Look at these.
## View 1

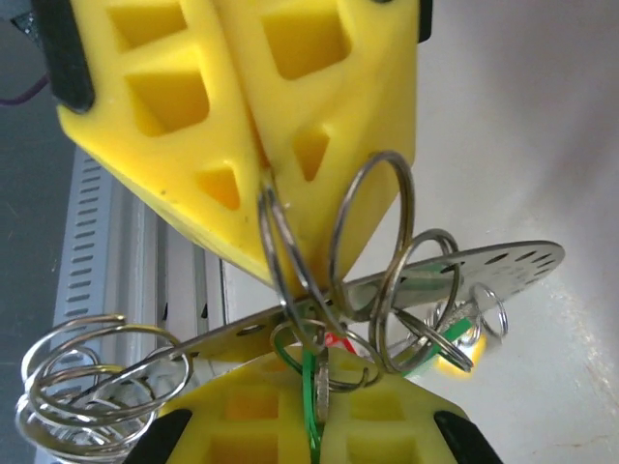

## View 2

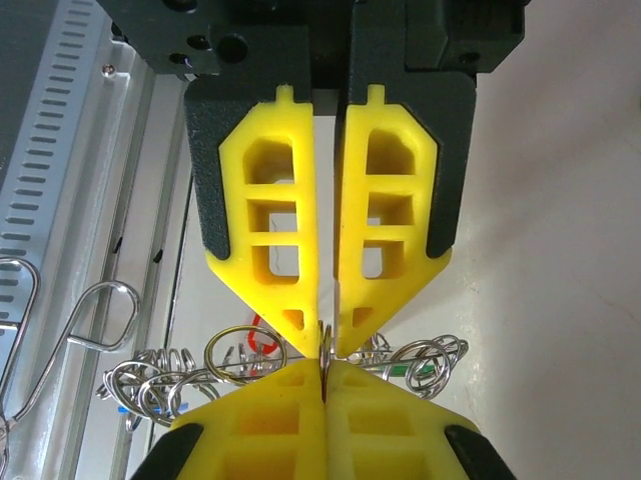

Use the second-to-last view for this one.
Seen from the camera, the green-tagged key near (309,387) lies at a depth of 7 cm.
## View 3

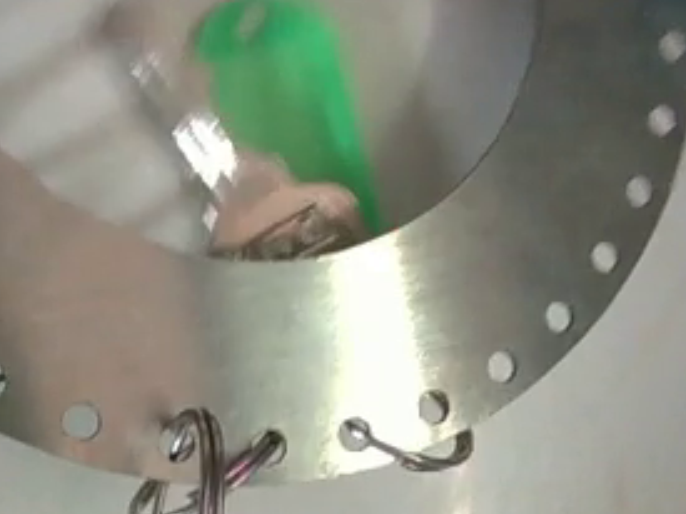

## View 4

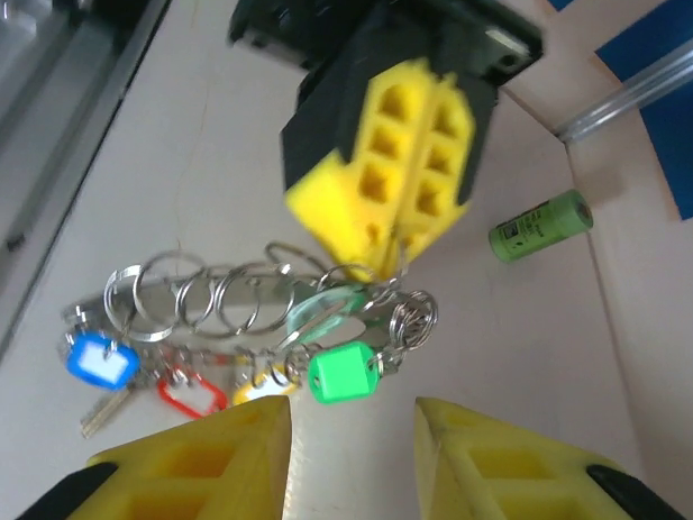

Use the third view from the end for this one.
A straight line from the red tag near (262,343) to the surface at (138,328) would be 9 cm long.
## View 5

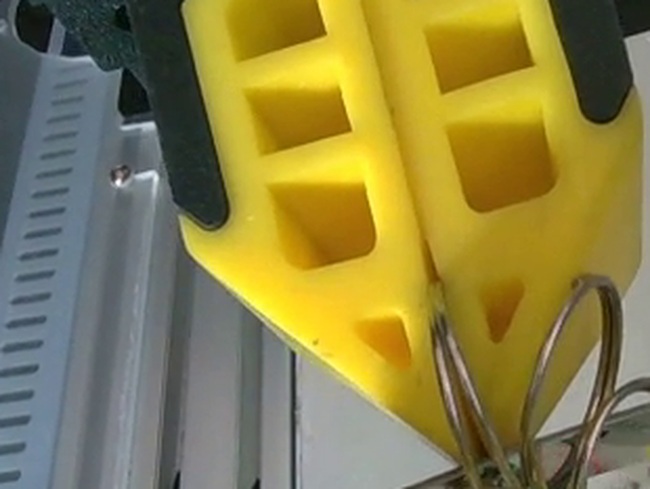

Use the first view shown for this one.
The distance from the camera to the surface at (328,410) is 6 cm.
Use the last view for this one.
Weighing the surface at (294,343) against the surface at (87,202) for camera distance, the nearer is the surface at (294,343).
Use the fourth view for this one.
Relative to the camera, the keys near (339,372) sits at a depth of 16 cm.
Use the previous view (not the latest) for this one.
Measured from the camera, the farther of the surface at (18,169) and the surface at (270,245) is the surface at (270,245).
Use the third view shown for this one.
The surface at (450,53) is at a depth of 15 cm.
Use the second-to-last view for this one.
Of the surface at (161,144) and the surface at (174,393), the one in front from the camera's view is the surface at (174,393).
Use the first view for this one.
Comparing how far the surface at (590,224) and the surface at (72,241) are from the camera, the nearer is the surface at (590,224).
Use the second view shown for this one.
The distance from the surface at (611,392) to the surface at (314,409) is 34 cm.
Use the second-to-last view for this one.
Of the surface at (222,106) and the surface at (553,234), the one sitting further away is the surface at (553,234).
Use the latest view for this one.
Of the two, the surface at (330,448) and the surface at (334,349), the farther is the surface at (330,448).
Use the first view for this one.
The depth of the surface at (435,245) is 27 cm.
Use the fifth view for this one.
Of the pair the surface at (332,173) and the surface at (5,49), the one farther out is the surface at (5,49).
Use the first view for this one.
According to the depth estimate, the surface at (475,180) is 28 cm from the camera.
